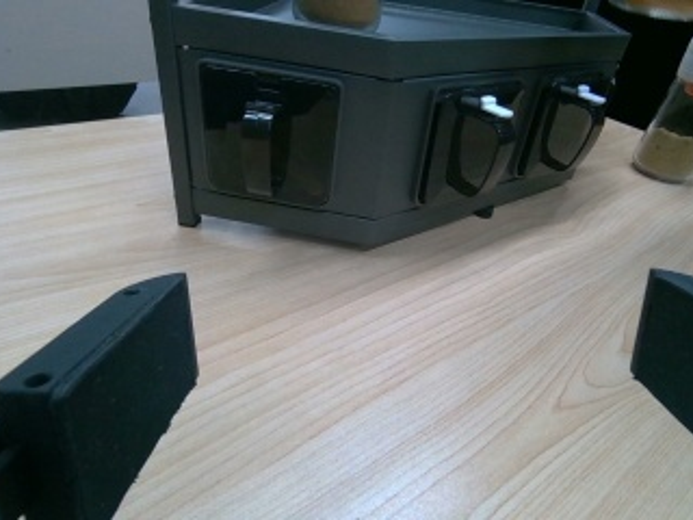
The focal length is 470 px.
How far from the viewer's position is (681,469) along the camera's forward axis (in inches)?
9.31

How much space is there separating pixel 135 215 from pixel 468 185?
271 millimetres

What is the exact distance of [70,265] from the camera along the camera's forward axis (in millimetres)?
333

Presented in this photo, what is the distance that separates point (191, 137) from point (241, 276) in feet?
0.345

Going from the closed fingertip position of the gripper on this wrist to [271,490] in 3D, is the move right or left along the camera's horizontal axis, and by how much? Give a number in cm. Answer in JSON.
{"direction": "left", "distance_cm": 4.7}

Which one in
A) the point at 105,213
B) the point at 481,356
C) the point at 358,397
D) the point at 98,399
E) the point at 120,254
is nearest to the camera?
the point at 98,399

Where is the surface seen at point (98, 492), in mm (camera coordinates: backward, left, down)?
(-65, 34, 32)

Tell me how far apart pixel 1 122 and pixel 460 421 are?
201.9 centimetres

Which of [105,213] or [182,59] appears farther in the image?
[105,213]

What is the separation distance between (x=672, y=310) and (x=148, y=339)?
0.306ft

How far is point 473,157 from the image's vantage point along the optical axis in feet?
1.132

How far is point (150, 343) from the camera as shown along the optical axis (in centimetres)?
7.8

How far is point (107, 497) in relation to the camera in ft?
0.219

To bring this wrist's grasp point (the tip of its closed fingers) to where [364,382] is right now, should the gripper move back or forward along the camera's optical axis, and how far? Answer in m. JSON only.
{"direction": "forward", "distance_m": 0.156}

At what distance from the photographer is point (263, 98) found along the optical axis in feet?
1.017

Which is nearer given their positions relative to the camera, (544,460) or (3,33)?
(544,460)

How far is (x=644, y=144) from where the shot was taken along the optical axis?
1.900ft

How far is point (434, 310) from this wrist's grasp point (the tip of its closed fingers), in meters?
0.220

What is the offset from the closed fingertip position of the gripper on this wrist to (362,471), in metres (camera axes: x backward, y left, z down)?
(-0.111, 0.006, 0.093)

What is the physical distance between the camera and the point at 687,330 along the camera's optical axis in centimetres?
8.2

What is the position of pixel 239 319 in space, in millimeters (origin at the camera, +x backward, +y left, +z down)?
(-303, 68, 38)

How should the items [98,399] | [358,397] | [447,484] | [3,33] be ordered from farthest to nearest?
[3,33]
[358,397]
[447,484]
[98,399]

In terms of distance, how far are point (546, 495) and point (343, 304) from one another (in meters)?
0.164

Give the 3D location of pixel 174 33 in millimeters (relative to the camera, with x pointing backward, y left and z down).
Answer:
(-297, 107, -142)

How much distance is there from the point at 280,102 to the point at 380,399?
196 millimetres

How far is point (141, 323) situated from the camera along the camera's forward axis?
2.95 inches
